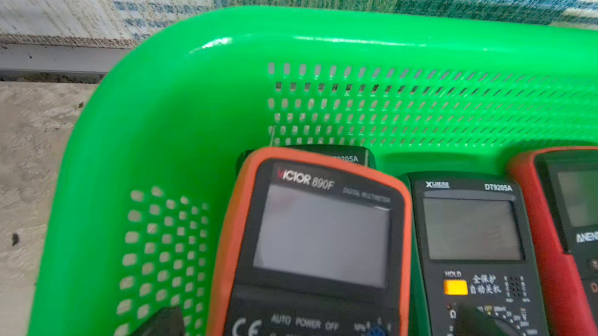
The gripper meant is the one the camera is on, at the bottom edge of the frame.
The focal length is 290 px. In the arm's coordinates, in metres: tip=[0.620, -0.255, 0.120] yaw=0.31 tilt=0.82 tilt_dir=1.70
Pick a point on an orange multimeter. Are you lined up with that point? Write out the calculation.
Orange multimeter: at (314, 256)
Where the gripper would land if lowered straight down: (319, 318)
Offset right in the image ≈ -0.002 m
Offset up in the image ≈ 0.020 m
Image right, in the arm's axes = (cos(yaw), sin(yaw)) = (cos(0.31), sin(0.31)) = (0.952, 0.305)
Image up, in the arm's axes = (-sin(yaw), cos(yaw)) = (-0.305, 0.952)
Move = offset right · image right + offset up · image up = -0.002 · (0.952, 0.305) + 0.020 · (-0.305, 0.952) = (-0.008, 0.018) m
Goal = tip + move = (0.620, -0.255) + (-0.008, 0.018) = (0.612, -0.237) m
Distance to move = √((-0.008)² + 0.018²) = 0.01970 m
Lined up (within 0.02 m)? 0.01970 < 0.02, so yes
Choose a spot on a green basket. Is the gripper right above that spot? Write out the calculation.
Green basket: at (322, 36)
Where the gripper would land if lowered straight down: (319, 318)
Offset right in the image ≈ -0.002 m
Offset up in the image ≈ 0.102 m
Image right, in the arm's axes = (cos(yaw), sin(yaw)) = (cos(0.31), sin(0.31)) = (0.952, 0.305)
Image up, in the arm's axes = (-sin(yaw), cos(yaw)) = (-0.305, 0.952)
Move = offset right · image right + offset up · image up = -0.002 · (0.952, 0.305) + 0.102 · (-0.305, 0.952) = (-0.033, 0.096) m
Goal = tip + move = (0.620, -0.255) + (-0.033, 0.096) = (0.587, -0.159) m
Distance to move = √((-0.033)² + 0.096²) = 0.102 m
Lined up (within 0.02 m)? 0.102 ≥ 0.02, so no
